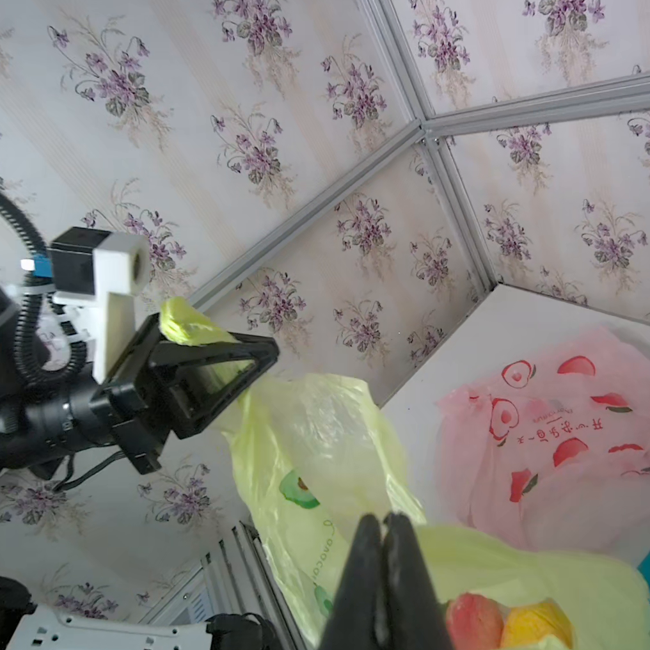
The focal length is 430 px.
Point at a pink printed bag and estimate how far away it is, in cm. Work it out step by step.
Location: (576, 441)
Endpoints: (541, 352), (627, 527)
Apparent size = sqrt((627 - 541)^2 + (527 - 352)^2) = 195 px
Physical size: about 27.6 cm
Depth = focal length * physical size / apparent size = 430 * 27.6 / 195 = 60.9 cm
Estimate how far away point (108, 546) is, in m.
0.724
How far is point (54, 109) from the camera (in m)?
0.577
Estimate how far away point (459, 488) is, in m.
0.656
